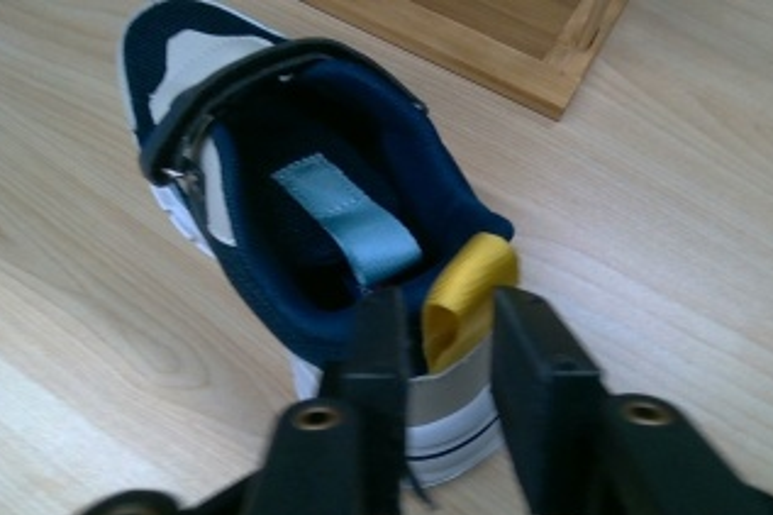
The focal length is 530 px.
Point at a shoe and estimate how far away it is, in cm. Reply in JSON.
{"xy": [308, 186], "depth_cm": 17.4}
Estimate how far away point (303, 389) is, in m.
0.191
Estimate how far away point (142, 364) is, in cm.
21.1
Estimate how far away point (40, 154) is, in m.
0.243
